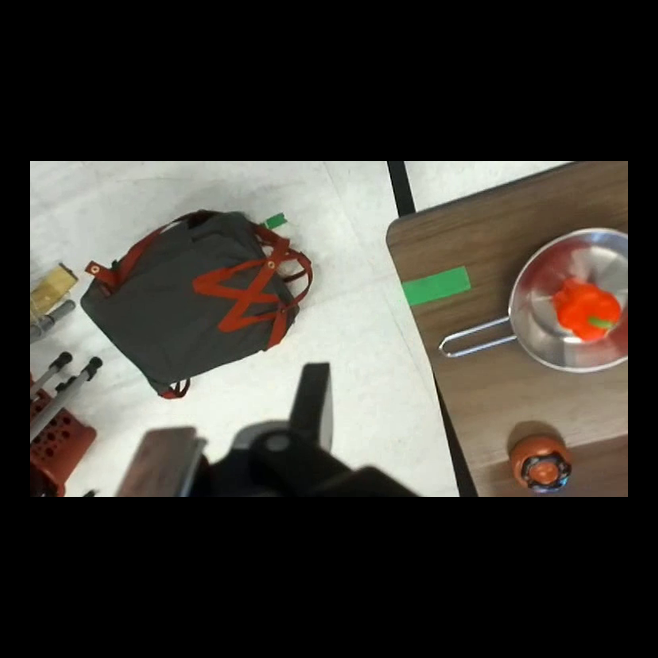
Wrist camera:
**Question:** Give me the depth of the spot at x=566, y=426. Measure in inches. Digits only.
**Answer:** 22.7

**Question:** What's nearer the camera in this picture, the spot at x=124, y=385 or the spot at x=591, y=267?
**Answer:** spot at x=591, y=267

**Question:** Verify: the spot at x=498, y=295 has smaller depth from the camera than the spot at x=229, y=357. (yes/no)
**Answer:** yes

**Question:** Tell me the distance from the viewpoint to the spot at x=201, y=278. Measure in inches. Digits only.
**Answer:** 46.8

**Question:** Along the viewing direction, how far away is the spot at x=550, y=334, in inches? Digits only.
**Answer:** 21.2

